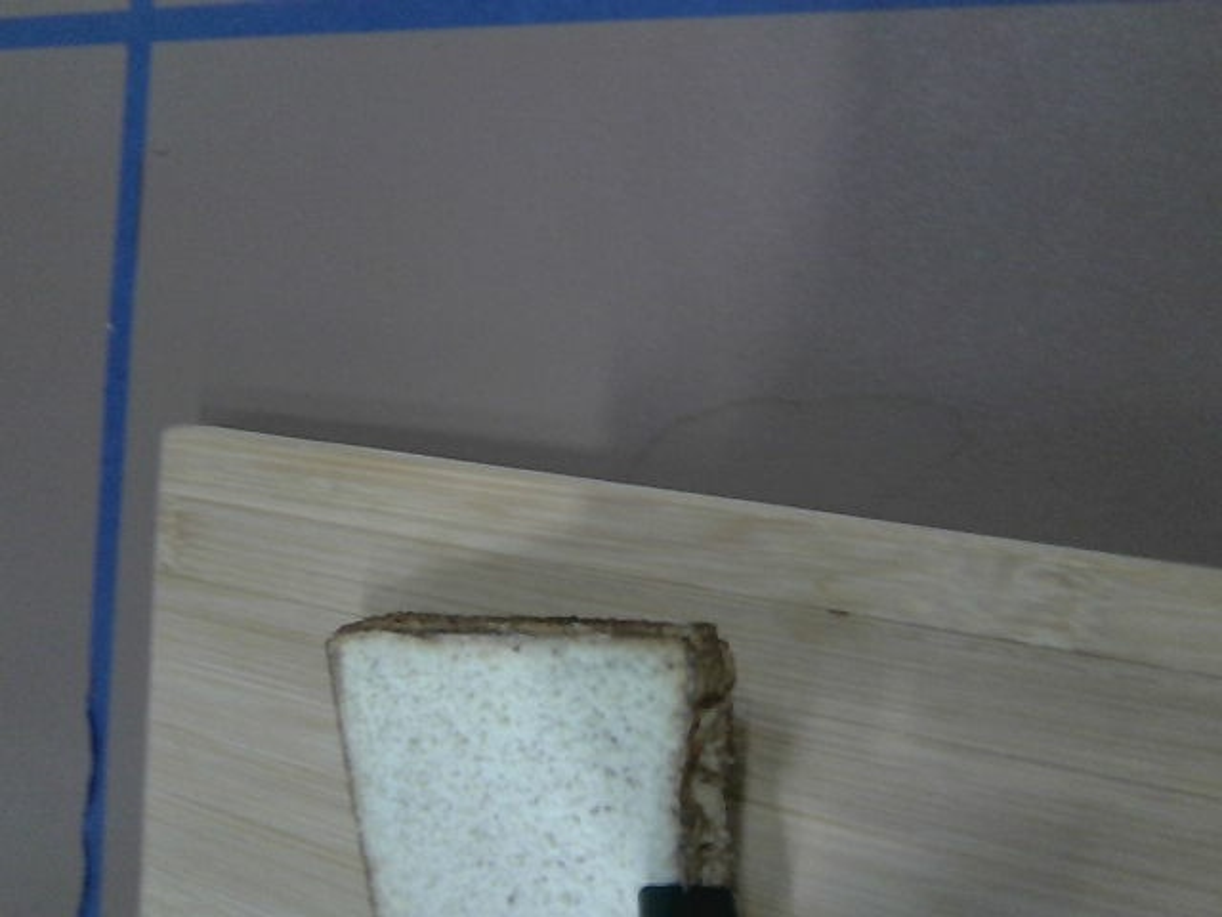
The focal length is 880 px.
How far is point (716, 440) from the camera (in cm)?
21.2
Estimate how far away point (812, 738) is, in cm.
18.9
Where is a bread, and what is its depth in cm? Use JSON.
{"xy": [541, 759], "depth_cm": 15.1}
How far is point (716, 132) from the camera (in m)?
0.210
